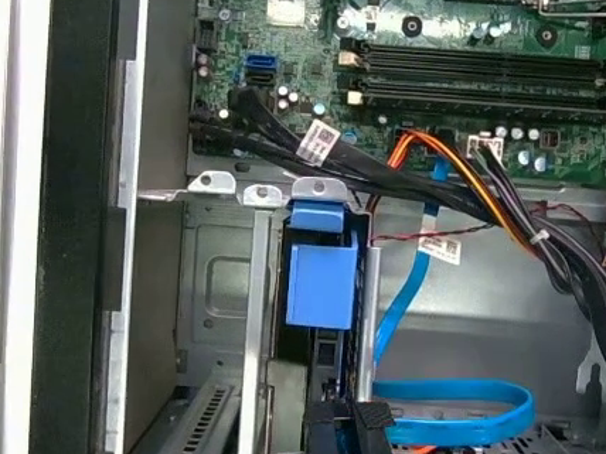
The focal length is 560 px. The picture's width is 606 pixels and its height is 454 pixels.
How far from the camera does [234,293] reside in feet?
1.113

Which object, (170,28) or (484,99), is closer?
(170,28)

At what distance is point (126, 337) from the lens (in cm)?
17.5

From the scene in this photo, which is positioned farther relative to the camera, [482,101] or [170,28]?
[482,101]

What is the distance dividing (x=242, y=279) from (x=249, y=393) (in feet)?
0.504

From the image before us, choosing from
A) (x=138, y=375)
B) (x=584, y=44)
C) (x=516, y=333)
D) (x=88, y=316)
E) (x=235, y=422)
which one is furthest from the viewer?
(x=516, y=333)

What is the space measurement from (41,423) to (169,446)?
9.2 centimetres

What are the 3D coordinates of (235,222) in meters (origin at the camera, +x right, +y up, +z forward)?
(-0.040, 0.003, 0.337)

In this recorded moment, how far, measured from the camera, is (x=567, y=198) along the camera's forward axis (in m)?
0.322

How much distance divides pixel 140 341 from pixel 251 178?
11.5 centimetres

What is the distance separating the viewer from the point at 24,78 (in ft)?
1.117

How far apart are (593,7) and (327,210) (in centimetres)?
23.1

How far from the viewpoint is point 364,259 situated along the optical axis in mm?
191

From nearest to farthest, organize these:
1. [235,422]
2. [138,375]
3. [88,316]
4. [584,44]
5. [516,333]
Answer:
[88,316], [138,375], [235,422], [584,44], [516,333]

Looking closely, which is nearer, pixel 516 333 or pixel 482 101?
pixel 482 101

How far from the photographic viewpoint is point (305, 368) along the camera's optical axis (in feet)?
0.616

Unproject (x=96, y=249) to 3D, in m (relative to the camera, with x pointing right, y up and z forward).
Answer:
(-0.061, -0.007, 0.166)

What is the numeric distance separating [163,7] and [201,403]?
0.201 metres

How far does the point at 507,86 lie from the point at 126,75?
220 millimetres

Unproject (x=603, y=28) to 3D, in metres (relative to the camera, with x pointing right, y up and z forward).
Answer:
(0.165, 0.109, 0.301)

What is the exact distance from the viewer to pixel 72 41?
0.162 metres

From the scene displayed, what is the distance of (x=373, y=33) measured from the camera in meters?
0.312

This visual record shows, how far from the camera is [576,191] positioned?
0.322 m
